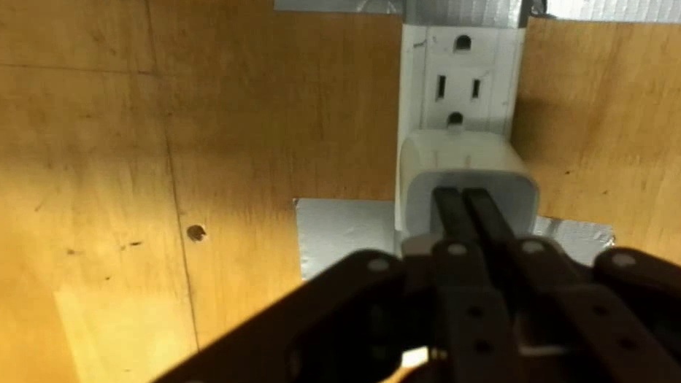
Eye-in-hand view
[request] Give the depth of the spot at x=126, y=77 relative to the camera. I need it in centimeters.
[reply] The depth is 24.9 centimeters.
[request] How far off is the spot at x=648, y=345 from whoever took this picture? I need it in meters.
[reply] It's 0.083 meters away.
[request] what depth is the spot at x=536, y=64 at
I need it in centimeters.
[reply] 21.7 centimeters or so.
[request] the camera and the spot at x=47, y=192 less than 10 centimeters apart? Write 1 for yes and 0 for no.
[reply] 0
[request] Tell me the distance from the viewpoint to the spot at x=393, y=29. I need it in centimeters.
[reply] Looks like 22.2 centimeters.
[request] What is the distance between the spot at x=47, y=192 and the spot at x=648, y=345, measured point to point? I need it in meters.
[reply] About 0.284 meters, straight-line.
